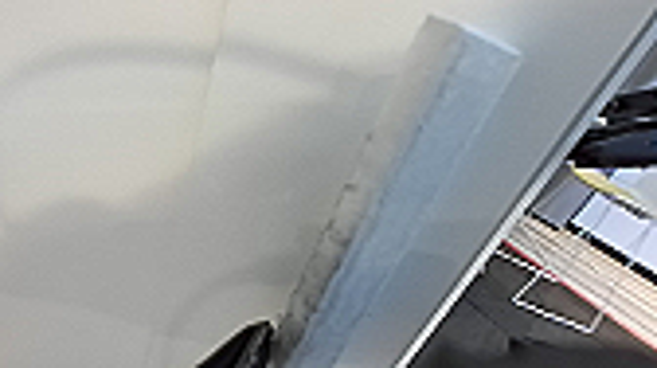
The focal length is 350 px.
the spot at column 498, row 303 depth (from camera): 1919 millimetres
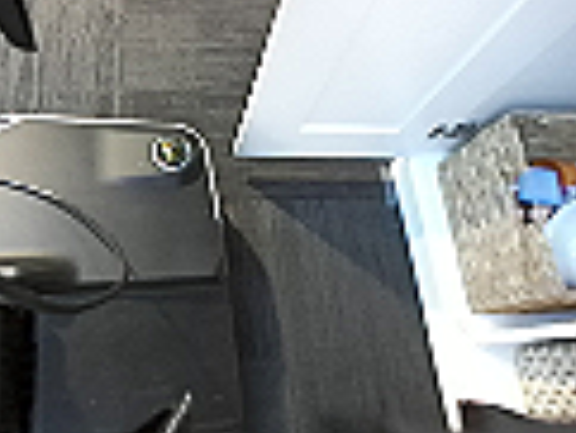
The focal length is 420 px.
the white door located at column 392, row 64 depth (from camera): 642 millimetres
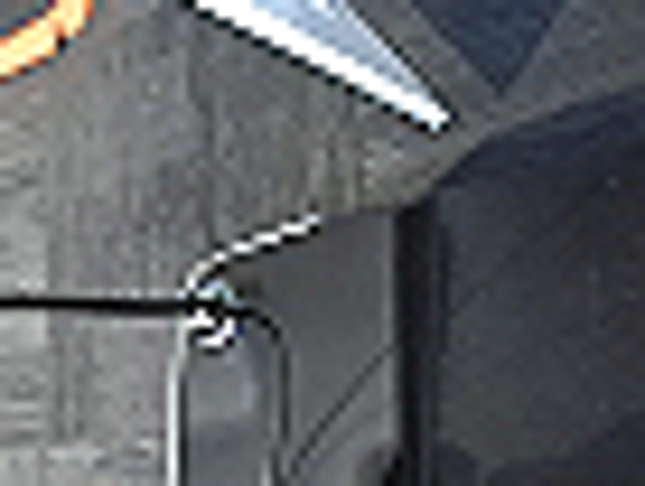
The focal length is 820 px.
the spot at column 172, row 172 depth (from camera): 1170 millimetres
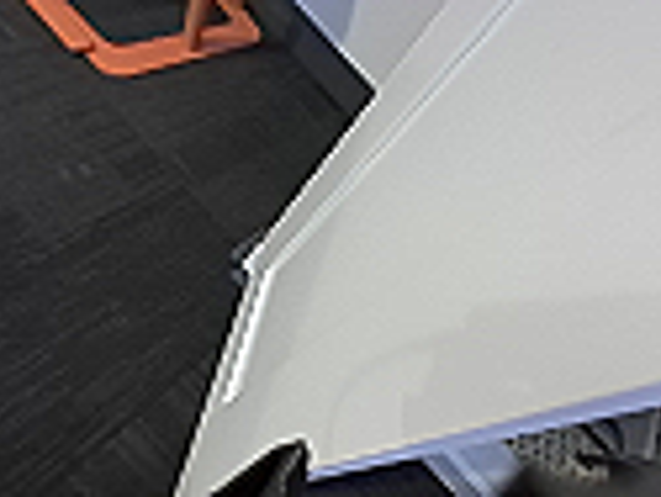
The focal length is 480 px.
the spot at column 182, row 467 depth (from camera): 681 millimetres
